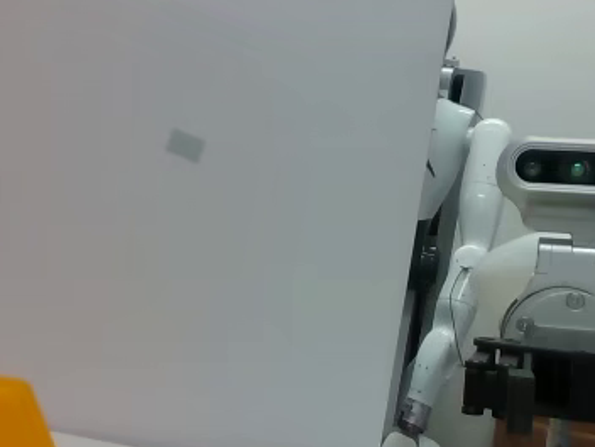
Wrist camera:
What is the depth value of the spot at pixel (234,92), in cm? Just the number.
86
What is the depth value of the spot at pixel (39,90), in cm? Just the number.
88
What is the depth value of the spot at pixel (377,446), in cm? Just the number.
86
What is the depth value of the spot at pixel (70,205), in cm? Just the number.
89
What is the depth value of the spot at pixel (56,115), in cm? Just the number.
88
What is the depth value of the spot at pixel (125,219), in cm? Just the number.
88
